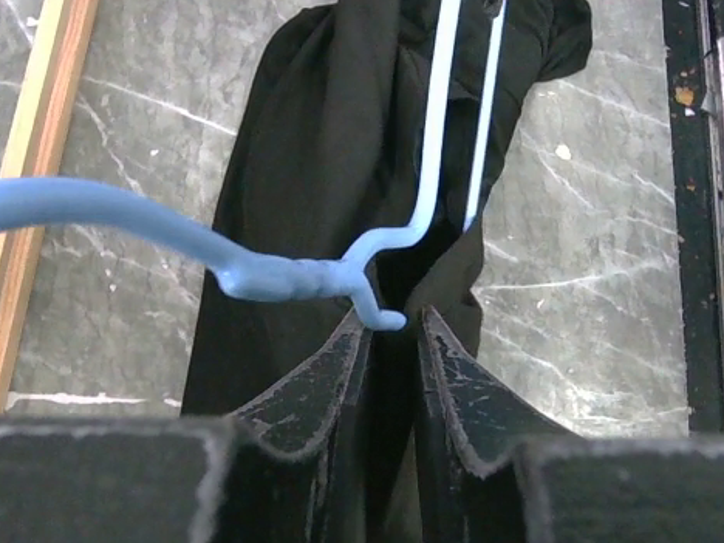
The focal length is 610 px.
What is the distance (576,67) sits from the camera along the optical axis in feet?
1.31

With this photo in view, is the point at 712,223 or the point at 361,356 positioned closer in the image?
the point at 361,356

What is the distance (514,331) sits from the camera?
37.3 centimetres

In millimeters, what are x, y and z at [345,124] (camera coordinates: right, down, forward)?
(-9, -84, 342)

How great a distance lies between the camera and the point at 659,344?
0.36m

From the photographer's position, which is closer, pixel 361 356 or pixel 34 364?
pixel 361 356

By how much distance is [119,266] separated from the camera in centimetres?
40.0

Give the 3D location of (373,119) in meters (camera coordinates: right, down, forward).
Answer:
(0.007, -0.087, 0.343)

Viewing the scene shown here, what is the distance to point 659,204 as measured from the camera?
1.249 ft

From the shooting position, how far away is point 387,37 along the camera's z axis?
0.36 meters

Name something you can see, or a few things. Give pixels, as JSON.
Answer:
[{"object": "thin blue wire hanger", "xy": [64, 203]}]

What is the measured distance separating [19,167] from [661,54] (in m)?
0.42

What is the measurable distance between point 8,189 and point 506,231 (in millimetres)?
349

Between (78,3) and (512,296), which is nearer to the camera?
(512,296)

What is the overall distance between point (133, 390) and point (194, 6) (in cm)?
26.8

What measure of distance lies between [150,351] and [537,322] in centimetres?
24.1

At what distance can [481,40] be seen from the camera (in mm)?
374

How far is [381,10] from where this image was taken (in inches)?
14.34
